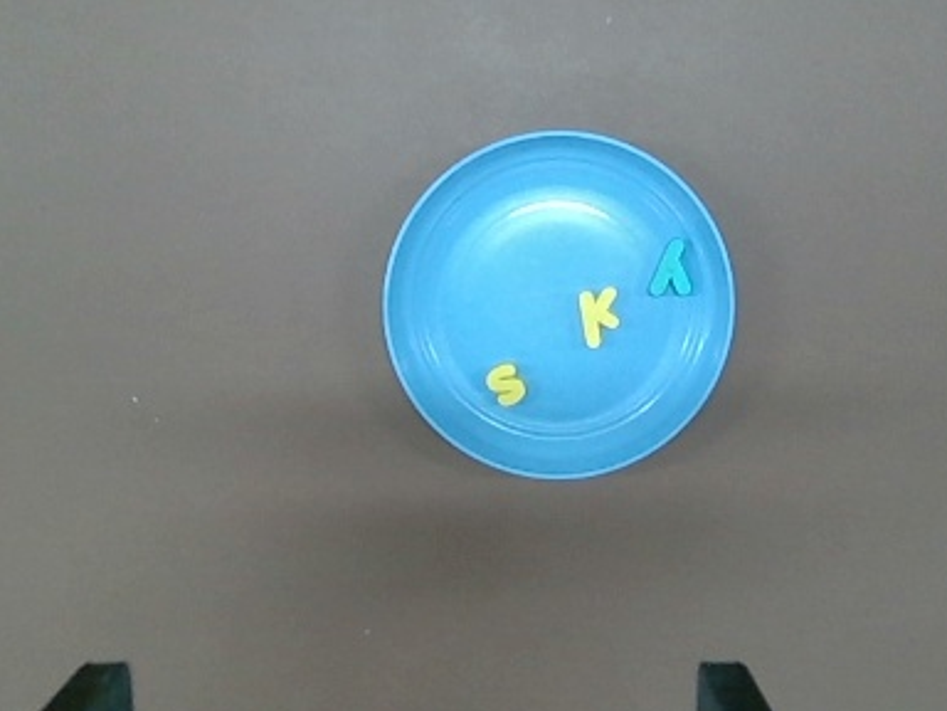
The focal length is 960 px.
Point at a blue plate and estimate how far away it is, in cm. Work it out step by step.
Pixel: (561, 275)
Edges: (383, 304), (733, 304)
Apparent size = 733 - 383 = 350 px
True size ≈ 19.7 cm
Distance = focal length · true size / apparent size = 960 · 19.7 / 350 = 54.0 cm
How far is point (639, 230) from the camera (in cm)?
54.8
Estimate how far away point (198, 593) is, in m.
0.593
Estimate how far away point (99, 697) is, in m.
0.136
